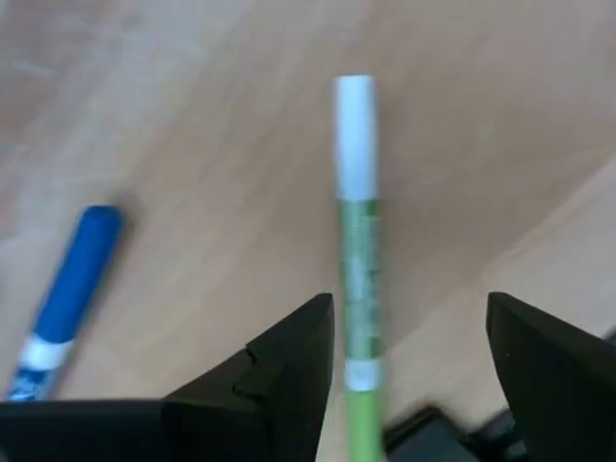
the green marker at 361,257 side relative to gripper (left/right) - left
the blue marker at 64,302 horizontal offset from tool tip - left by 10.4 cm
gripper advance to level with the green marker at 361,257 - 1.1 cm
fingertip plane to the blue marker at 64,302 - 1.5 cm
